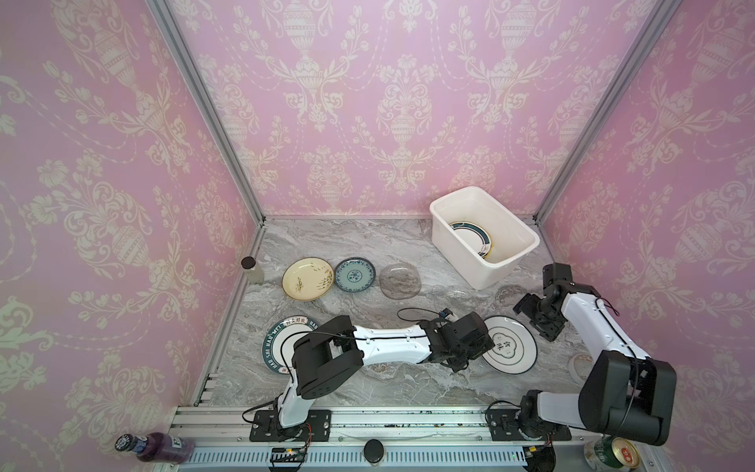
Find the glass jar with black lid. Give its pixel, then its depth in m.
(255, 275), 0.983 m
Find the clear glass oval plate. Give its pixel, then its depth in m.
(402, 281), 1.045 m
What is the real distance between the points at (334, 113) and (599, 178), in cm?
88.1
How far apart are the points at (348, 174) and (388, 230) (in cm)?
27.2
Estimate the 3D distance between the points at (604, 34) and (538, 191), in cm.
53.8
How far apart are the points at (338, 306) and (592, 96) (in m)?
1.03
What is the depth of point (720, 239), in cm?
60.7
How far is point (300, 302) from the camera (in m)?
0.99
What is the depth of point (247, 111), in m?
0.93
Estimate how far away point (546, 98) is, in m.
0.88
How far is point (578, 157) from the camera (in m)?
1.01
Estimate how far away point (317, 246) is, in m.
1.15
